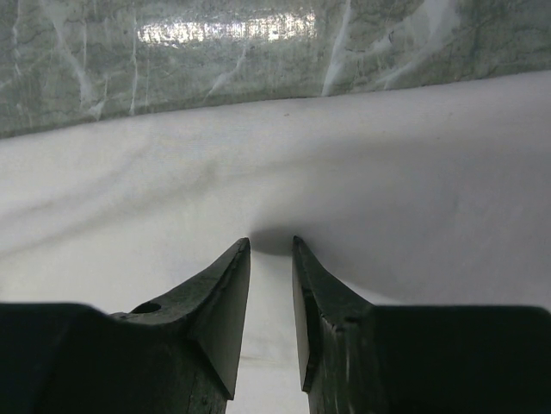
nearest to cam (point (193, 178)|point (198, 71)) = point (198, 71)
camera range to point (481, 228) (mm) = 126
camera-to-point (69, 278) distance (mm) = 200
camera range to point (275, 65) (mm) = 121
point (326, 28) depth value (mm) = 112
